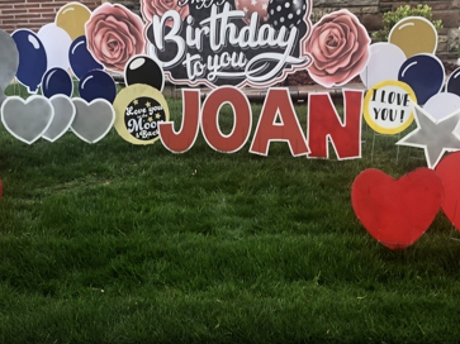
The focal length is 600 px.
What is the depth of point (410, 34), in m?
4.262
